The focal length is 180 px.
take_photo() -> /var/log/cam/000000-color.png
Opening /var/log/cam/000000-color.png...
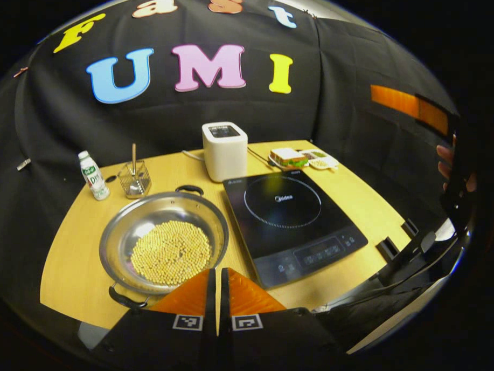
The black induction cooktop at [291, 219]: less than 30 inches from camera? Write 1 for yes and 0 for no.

1

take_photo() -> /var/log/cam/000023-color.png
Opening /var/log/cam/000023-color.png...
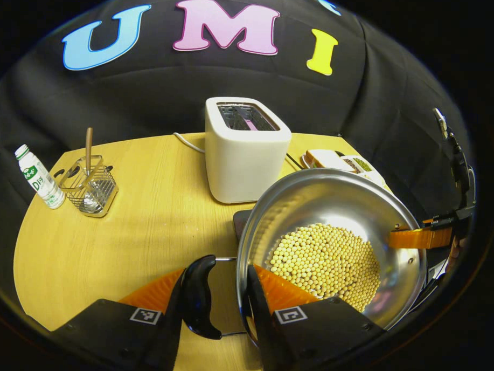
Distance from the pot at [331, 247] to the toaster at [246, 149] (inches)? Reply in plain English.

7.5 inches or so.

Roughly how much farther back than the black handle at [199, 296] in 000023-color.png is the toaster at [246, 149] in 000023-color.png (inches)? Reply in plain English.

The toaster at [246, 149] in 000023-color.png is farther by 5.9 inches.

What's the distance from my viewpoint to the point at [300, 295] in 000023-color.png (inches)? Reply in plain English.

Close to 3.3 inches.

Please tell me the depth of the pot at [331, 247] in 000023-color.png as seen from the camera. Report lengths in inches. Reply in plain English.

That's 7.8 inches.

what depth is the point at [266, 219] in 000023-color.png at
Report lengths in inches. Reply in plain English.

It's roughly 6.9 inches from the lens.

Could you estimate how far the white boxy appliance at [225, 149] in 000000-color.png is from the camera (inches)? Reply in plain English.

Roughly 19.7 inches.

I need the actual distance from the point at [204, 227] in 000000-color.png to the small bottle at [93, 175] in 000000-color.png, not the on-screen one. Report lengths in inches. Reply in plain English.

Roughly 16.8 inches.

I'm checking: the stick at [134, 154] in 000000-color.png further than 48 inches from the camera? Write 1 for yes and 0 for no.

0

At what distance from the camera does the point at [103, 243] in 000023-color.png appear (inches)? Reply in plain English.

Maybe 8.9 inches.

